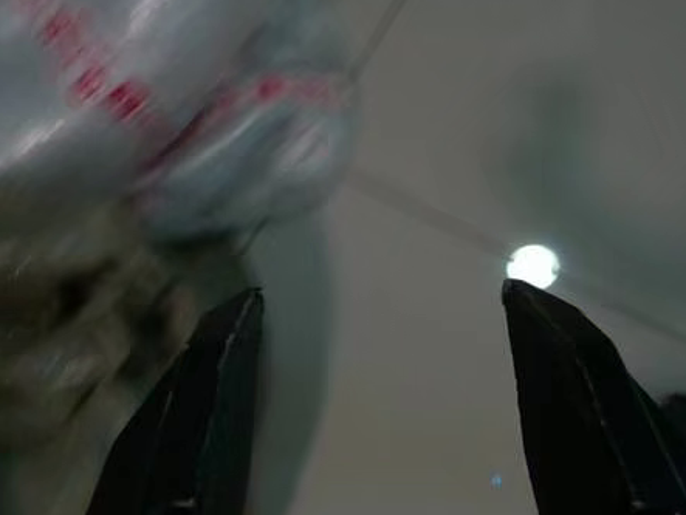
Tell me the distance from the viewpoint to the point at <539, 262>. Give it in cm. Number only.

73.3

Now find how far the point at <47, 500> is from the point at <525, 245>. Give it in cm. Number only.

54.8

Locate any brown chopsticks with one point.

No brown chopsticks in this image.

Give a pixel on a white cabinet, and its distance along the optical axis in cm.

White cabinet not visible.

